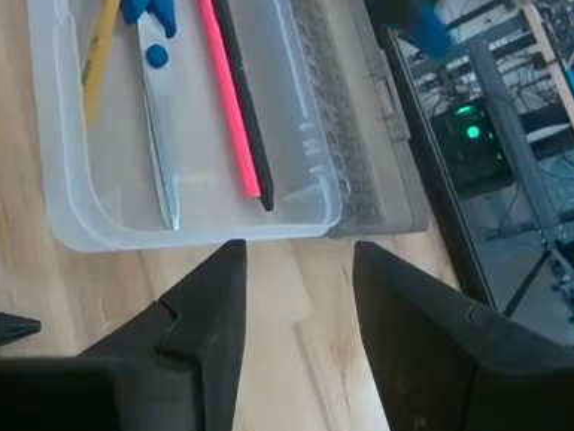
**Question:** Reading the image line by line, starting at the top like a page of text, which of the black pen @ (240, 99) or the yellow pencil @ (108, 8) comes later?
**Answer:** the black pen

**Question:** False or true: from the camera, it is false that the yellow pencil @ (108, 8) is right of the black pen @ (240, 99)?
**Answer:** true

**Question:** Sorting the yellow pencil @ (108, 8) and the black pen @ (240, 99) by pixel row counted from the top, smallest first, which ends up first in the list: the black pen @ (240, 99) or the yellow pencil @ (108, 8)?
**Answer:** the yellow pencil

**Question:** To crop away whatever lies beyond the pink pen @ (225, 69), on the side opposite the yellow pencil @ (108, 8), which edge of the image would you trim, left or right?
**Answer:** right

